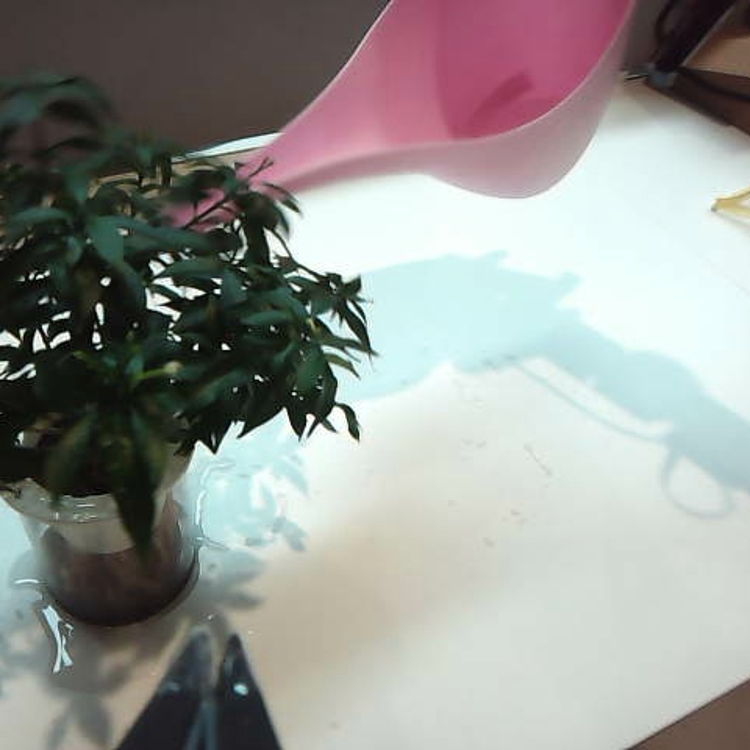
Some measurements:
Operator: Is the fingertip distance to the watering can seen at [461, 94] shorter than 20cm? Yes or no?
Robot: No
